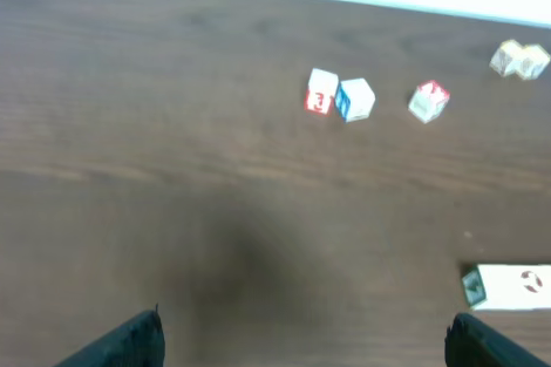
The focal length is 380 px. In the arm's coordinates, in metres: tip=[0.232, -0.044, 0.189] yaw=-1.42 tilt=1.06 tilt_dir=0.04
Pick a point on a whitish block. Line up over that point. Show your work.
Whitish block: at (505, 286)
Going straight down, the gripper lands: below the picture
Offset right in the picture ≈ 0.198 m
Offset up in the picture ≈ 0.089 m
Picture right, in the arm's axes = (cos(yaw), sin(yaw)) = (cos(-1.42), sin(-1.42)) = (0.150, -0.989)
Picture up, in the arm's axes = (-sin(yaw), cos(yaw)) = (0.989, 0.150)
Move = offset right × picture right + offset up × picture up = 0.198 × (0.150, -0.989) + 0.089 × (0.989, 0.150) = (0.118, -0.182) m
Target = tip + move = (0.232, -0.044) + (0.118, -0.182) = (0.350, -0.226) m
Length of the move = √(0.118² + (-0.182)²) = 0.217 m
Already lined up (within 0.02 m)? 0.217 ≥ 0.02, so no
